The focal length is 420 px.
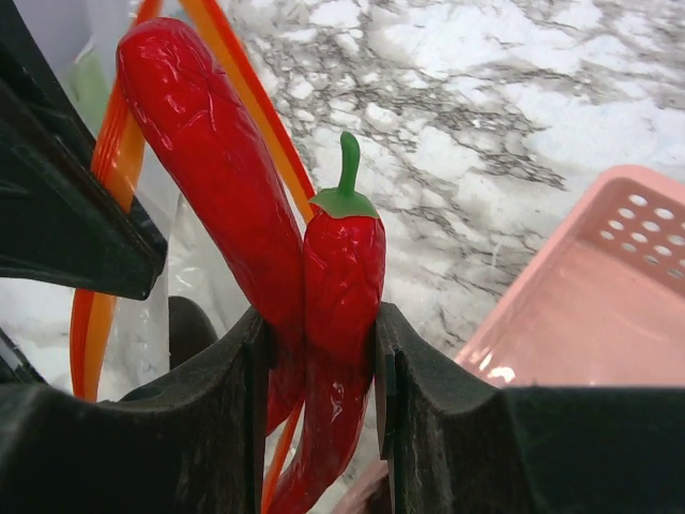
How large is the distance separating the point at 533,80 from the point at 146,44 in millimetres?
350

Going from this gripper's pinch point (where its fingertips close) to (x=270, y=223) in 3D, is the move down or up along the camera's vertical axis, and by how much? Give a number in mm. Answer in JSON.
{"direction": "up", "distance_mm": 28}

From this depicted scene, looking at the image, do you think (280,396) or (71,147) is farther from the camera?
(280,396)

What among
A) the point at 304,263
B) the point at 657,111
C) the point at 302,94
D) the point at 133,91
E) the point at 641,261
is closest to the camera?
the point at 133,91

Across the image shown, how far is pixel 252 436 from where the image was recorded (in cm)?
9.7

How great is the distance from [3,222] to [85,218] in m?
0.018

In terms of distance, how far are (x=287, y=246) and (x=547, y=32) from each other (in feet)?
1.227

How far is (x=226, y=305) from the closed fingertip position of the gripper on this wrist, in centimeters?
22.3

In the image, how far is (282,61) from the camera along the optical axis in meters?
0.430

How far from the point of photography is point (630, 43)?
34.5cm

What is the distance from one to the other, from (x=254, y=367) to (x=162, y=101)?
6.4 centimetres

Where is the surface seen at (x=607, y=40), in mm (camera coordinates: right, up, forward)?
(222, 184, 351)

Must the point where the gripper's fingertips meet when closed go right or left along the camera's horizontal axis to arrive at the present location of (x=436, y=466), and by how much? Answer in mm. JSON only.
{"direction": "right", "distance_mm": 20}

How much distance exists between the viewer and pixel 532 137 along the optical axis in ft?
1.108

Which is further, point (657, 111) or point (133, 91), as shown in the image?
point (657, 111)

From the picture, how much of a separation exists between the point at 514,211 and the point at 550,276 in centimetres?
5.7

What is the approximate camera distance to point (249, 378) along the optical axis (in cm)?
9.5

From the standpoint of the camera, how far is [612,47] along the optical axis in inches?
13.69

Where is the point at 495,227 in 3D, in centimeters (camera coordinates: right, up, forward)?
(11.5, 2.4, 32.0)

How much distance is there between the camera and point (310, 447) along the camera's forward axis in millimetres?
144

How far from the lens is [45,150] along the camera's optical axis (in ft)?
0.297

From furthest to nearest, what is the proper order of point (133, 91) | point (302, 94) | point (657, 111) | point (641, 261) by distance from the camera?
point (302, 94) > point (657, 111) > point (641, 261) > point (133, 91)

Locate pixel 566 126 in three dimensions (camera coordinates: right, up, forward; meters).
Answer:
(0.178, 0.106, 0.334)

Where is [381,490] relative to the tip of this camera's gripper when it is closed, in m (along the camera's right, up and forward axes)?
(0.028, -0.115, 0.091)

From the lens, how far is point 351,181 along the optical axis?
0.120 metres

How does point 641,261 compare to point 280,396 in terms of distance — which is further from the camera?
point 641,261

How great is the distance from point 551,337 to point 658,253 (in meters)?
0.082
